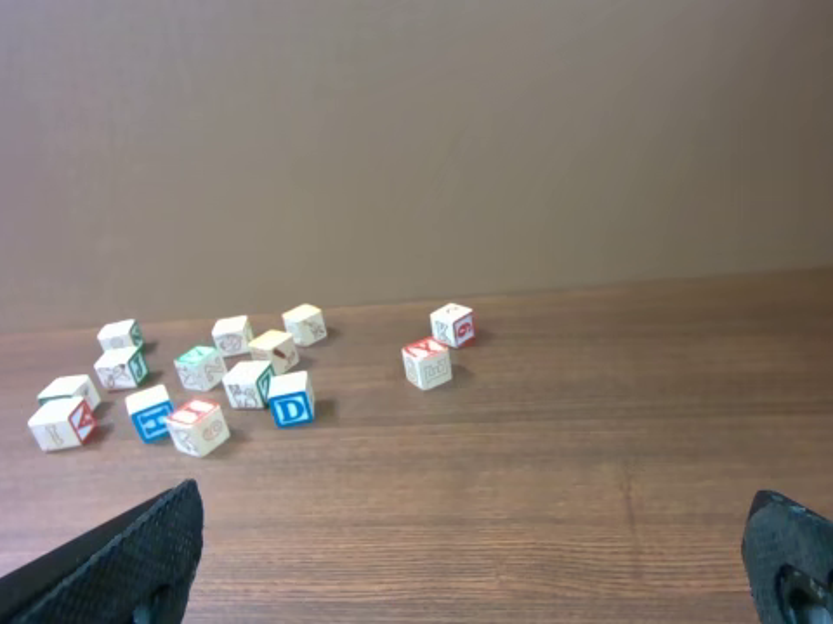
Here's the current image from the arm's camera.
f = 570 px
[request] Give the straight-line distance between the blue-marked cube seen at (292, 390) and the tool tip.
[reply] About 0.371 metres from the blue-marked cube seen at (292, 390).
[request] If the gripper were to line up with the pale block seen at (195, 423), would it shift left or right?
[reply] Easy: left.
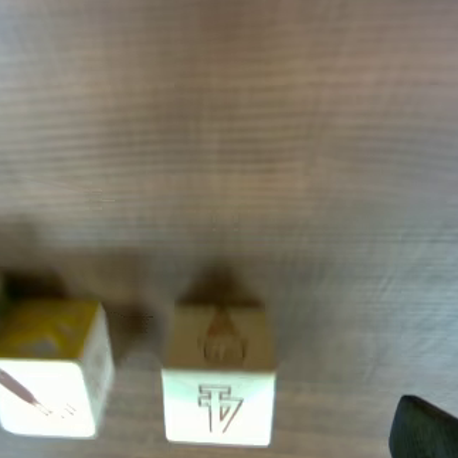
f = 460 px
[request] Give the straight-line distance between the pale block seen at (220, 349) and the tool tip.
[reply] About 0.043 metres from the pale block seen at (220, 349).
